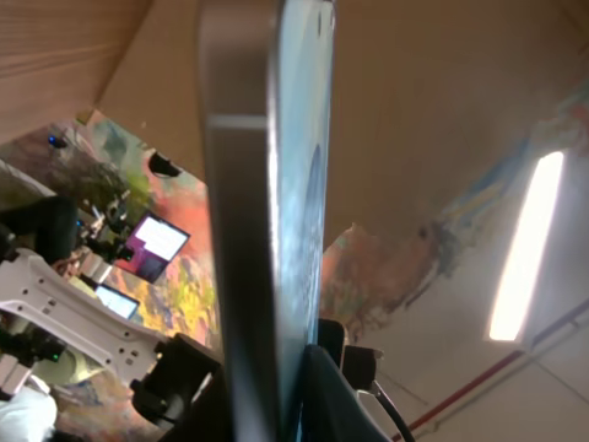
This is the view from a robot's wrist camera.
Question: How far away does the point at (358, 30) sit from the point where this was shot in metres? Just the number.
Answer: 0.80

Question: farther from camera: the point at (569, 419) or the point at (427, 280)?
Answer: point at (427, 280)

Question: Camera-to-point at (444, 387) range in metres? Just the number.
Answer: 2.81

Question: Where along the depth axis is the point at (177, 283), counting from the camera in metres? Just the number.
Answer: 2.73

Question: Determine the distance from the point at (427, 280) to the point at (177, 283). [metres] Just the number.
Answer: 1.84

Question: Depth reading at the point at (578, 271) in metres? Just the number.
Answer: 2.32

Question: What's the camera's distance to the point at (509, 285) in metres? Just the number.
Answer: 2.35

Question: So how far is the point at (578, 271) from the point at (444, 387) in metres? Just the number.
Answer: 1.16

